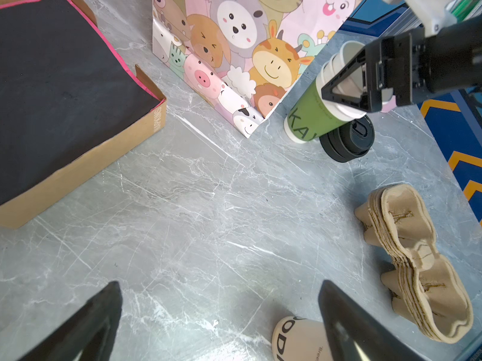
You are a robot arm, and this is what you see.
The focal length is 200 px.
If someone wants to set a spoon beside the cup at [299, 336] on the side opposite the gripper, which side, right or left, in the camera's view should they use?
right
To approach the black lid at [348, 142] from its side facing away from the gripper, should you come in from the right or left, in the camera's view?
right
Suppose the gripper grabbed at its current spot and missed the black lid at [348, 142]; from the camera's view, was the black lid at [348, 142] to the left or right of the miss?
right
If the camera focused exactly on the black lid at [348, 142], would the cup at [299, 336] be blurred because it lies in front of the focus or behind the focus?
in front of the focus
